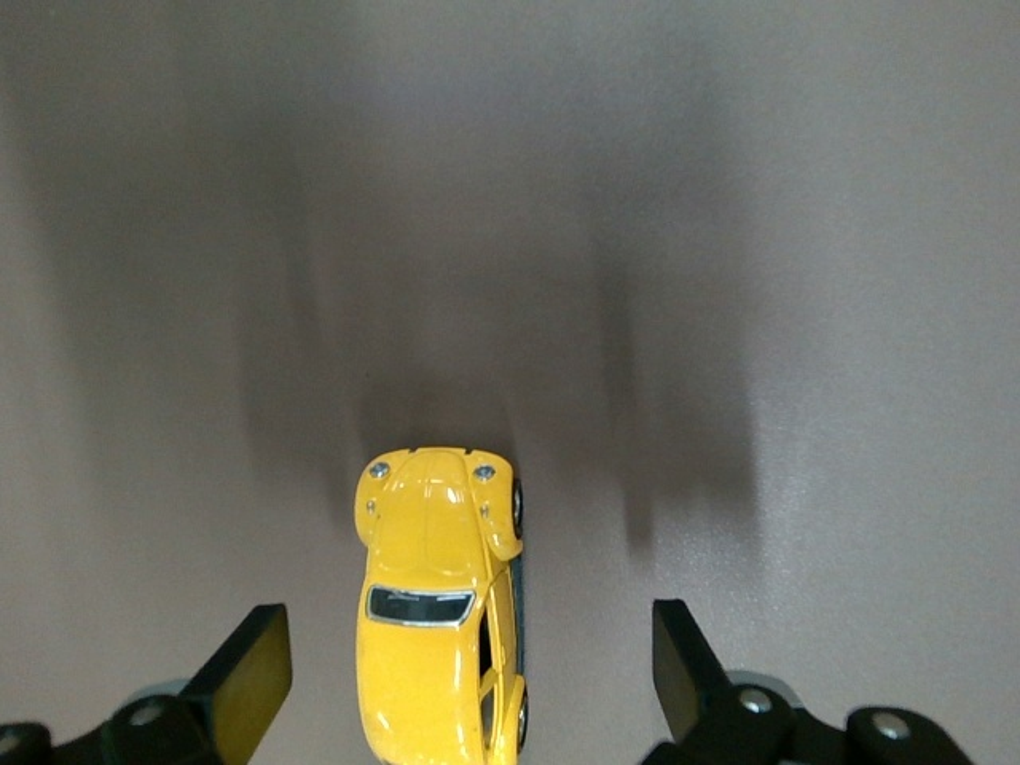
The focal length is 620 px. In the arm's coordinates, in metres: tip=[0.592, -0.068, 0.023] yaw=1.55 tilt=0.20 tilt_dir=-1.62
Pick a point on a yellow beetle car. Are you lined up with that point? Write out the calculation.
Yellow beetle car: at (435, 615)
Spot straight below the gripper: (473, 609)
Offset right in the image ~ -0.005 m
Offset up in the image ~ 0.005 m
Image right, in the arm's axes = (cos(yaw), sin(yaw)) = (cos(1.55), sin(1.55)) = (0.021, 1.000)
Image up, in the arm's axes = (-sin(yaw), cos(yaw)) = (-1.000, 0.021)
Move = offset right * image right + offset up * image up = -0.005 * (0.021, 1.000) + 0.005 * (-1.000, 0.021) = (-0.005, -0.005) m
Target = tip + move = (0.592, -0.068) + (-0.005, -0.005) = (0.587, -0.073) m
Length of the move = sqrt((-0.005)**2 + (-0.005)**2) = 0.007 m
Lined up (within 0.02 m)? 0.007 < 0.02, so yes
